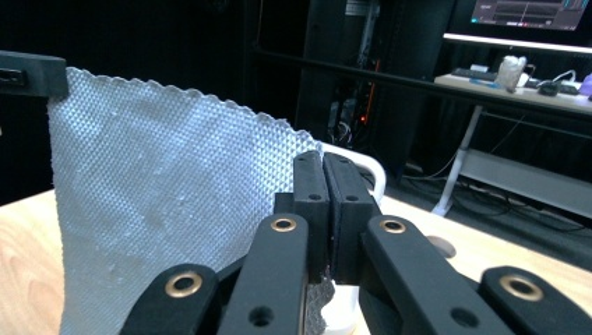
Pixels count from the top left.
closer to camera: the surface at x=450, y=20 or the surface at x=460, y=265?
=> the surface at x=460, y=265
closer to camera: the surface at x=548, y=191 or the surface at x=496, y=145?
=> the surface at x=548, y=191
closer to camera: the surface at x=427, y=27 or the surface at x=136, y=285?
=> the surface at x=136, y=285
